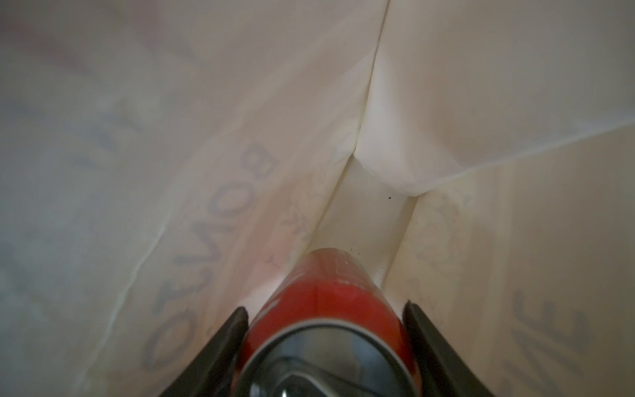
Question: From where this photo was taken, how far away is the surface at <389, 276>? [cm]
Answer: ~20.4 centimetres

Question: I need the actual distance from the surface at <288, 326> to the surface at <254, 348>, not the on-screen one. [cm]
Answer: ~1.1 centimetres

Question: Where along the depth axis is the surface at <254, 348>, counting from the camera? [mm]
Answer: ~68 millimetres

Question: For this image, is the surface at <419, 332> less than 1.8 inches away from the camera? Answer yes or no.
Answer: no

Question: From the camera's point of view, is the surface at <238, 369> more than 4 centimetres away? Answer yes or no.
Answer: yes

